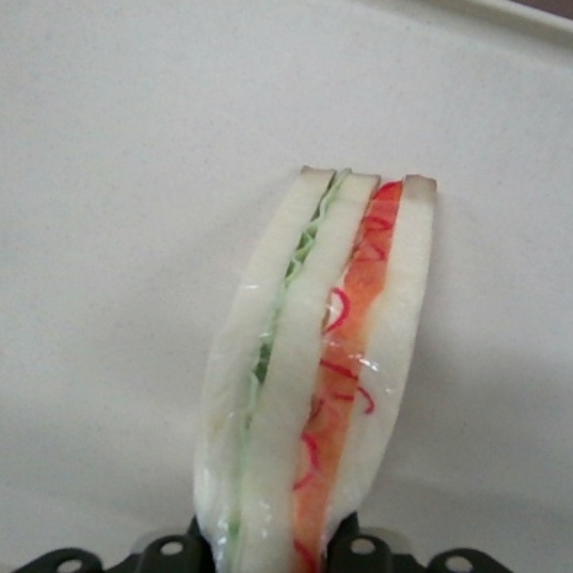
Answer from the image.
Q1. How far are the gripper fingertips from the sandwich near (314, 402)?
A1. 2.0in

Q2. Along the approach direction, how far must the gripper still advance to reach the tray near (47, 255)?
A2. 2.1in

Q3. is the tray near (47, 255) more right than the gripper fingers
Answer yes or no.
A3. No

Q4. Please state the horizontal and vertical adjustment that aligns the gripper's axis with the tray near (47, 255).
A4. Left: 3.5in / up: 2.7in

